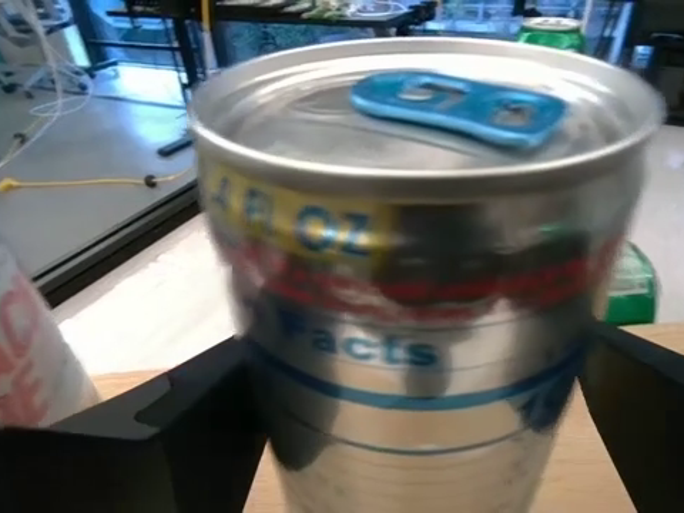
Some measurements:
Depth order question: does the spot at pixel 627,358 come after the spot at pixel 555,468 going away from the camera?
No.
what is distance of the spot at pixel 131,292 to the camera
In inches, please.
12.6 inches.
Could you estimate how far the spot at pixel 148,111 is from the camera? In inches, please.
128.9 inches.
Which of the spot at pixel 168,399 and the spot at pixel 77,79 is at the greater distance from the camera?
The spot at pixel 77,79.
Range to the spot at pixel 133,91? In inches, please.
143.3 inches.
